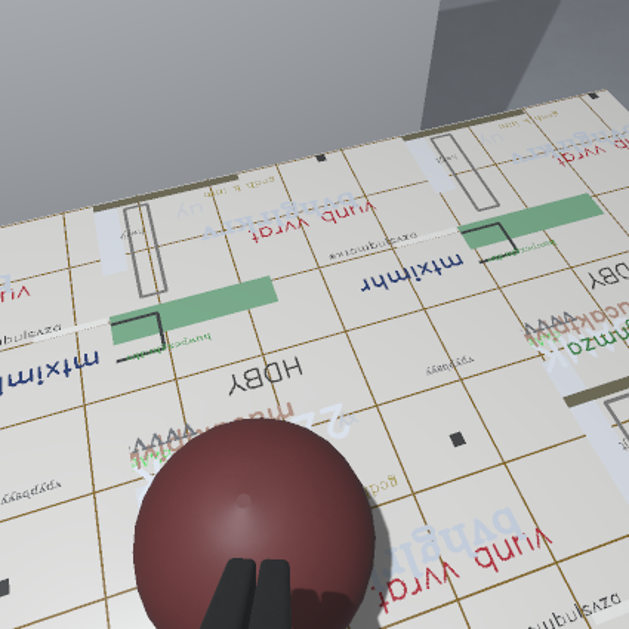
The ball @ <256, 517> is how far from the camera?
14.6 centimeters
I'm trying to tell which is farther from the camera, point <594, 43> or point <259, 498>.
point <594, 43>
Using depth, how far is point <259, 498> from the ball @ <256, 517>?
0.4 centimeters
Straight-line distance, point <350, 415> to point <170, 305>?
9.0 centimeters
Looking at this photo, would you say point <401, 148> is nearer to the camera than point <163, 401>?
no
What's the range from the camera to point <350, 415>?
23.2 centimeters
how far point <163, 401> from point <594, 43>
160.3 centimeters
